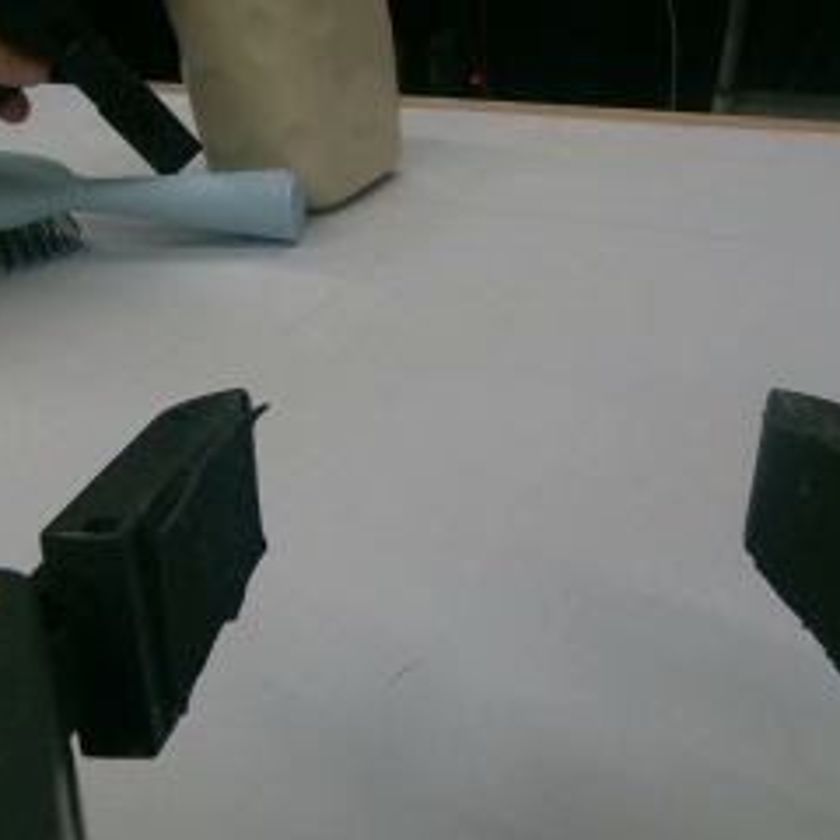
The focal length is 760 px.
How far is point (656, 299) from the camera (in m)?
0.273
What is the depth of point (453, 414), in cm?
22.5
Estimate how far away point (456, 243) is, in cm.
32.5
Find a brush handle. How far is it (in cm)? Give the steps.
Location: (236, 201)
Edges: (68, 206), (302, 206)
Size in pixels = 302 − 68 = 234 px
Physical size ≈ 10.1 cm
Depth = focal length × physical size / size in pixels = 760 × 10.1 / 234 = 32.8 cm
